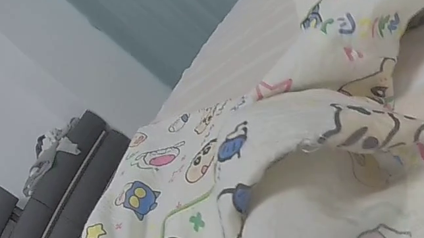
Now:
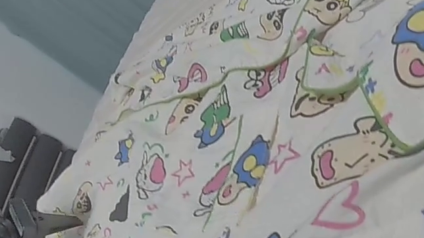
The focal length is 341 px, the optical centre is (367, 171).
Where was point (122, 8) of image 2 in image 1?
[200, 15]
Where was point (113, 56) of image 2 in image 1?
[189, 60]
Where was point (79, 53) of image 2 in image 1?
[156, 53]
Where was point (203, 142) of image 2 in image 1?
out of view
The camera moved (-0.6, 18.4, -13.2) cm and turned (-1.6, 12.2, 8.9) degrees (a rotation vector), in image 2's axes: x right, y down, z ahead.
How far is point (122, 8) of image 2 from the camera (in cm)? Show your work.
Same point in image 1: (200, 15)
Lens distortion: too large to triangulate
Depth ≈ 151.6 cm
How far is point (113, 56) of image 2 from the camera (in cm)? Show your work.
Same point in image 1: (189, 60)
Lens distortion: too large to triangulate
Depth ≈ 173.9 cm
